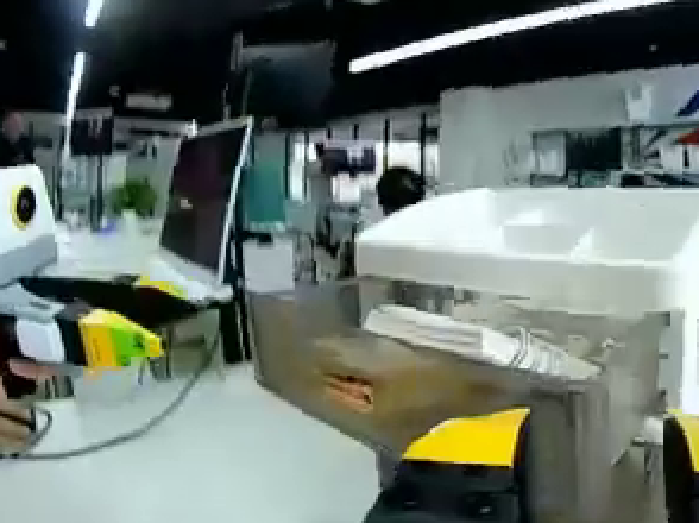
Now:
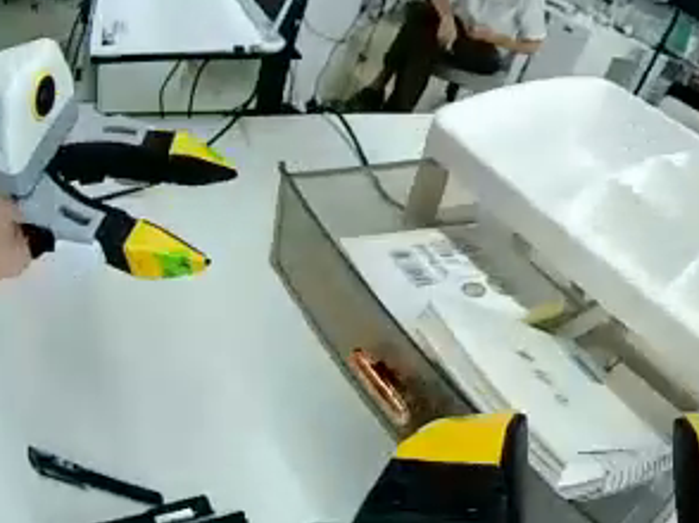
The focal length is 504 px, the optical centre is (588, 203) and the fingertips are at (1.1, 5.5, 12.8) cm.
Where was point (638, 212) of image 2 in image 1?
[541, 231]
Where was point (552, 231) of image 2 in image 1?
[477, 261]
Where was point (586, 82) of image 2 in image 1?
[474, 193]
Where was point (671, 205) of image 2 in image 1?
[565, 221]
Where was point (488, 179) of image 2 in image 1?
[414, 256]
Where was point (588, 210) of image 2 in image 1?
[501, 242]
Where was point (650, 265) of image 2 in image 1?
[556, 249]
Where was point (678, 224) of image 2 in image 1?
[573, 227]
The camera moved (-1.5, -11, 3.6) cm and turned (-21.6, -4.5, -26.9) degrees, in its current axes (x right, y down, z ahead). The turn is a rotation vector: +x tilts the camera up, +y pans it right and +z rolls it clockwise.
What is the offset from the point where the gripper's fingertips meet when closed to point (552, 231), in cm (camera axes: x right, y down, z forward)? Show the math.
In image 1: (477, 261)
Lens distortion: small
Corrected for the turn = (477, 261) rotated by (21.6, 4.5, 26.9) degrees = (543, 25)
Shift in y = 25 - 231 = -206 px
Pixels from centre = 25 - 203 = -178 px
Depth = (focal length * move down - pixels from centre * move ahead) / shift = (504 * (-11) - (-178) * 3.6) / (-206) = (-5544 - (-640.8)) / (-206) = -4903.2 / (-206) = 23.8 cm
Right of the camera = (x - centre x) * depth / focal length = (552 - 588) * 23.8 / 504 = -1.7 cm
Down from the camera = (y - centre y) * depth / focal length = (231 - 203) * 23.8 / 504 = 1.3 cm
Offset = (right, down, depth) - fingertips = (-1.7, 1.3, 23.8) - (1.1, 5.5, 12.8) = (-2.8, -4.2, 11.0) cm
Between the fingers? no
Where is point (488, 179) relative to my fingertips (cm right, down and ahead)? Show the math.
In image 1: (414, 256)
Lens distortion: small
Corrected for the turn = (414, 256) rotated by (21.6, 4.5, 26.9) degrees = (487, -10)
Shift in y = -10 - 179 = -189 px
Pixels from centre = -10 - 203 = -213 px
Depth = (focal length * move down - pixels from centre * move ahead) / shift = (504 * (-11) - (-213) * 3.6) / (-189) = (-5544 - (-766.8)) / (-189) = -4777.2 / (-189) = 25.3 cm
Right of the camera = (x - centre x) * depth / focal length = (488 - 588) * 25.3 / 504 = -5.0 cm
Down from the camera = (y - centre y) * depth / focal length = (179 - 203) * 25.3 / 504 = -1.2 cm
Offset = (right, down, depth) - fingertips = (-5.0, -1.2, 25.3) - (1.1, 5.5, 12.8) = (-6.1, -6.7, 12.5) cm
Between the fingers? no
